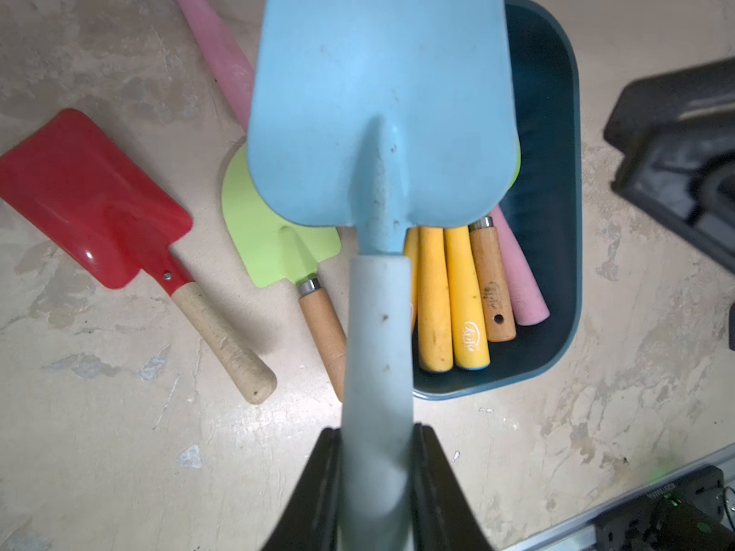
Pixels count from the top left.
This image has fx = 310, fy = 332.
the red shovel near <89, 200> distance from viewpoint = 0.194m.
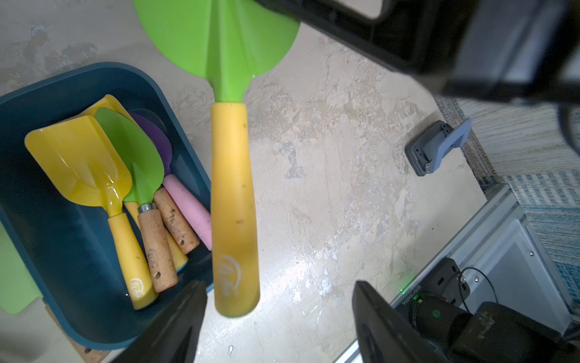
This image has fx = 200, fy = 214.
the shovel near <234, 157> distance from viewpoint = 0.097m.
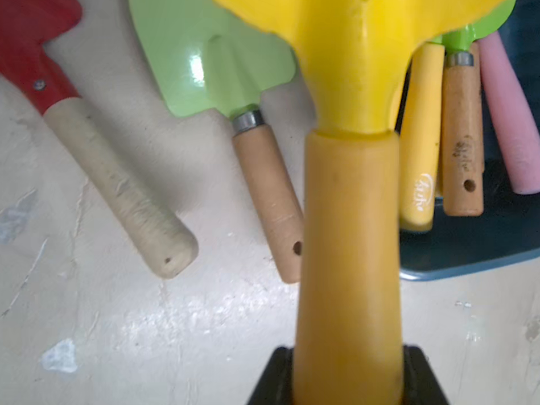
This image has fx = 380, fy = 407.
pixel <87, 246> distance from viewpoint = 0.222m.
